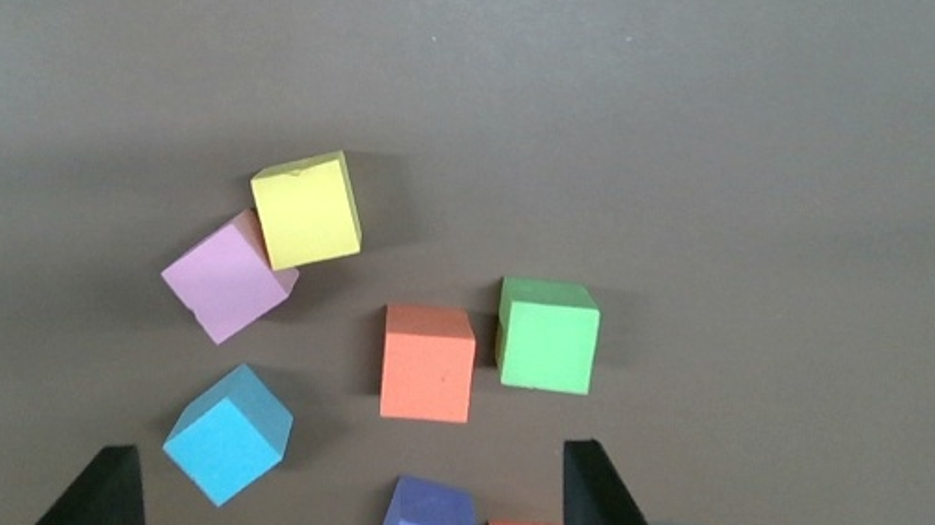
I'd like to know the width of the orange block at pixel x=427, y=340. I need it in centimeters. 6 cm
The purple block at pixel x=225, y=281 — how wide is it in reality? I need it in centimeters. 6 cm
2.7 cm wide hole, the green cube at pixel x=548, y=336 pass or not no
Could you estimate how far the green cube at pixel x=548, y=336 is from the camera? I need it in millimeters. 481 mm
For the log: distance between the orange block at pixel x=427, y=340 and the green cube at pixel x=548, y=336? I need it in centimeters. 8 cm
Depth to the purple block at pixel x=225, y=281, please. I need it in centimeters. 47 cm
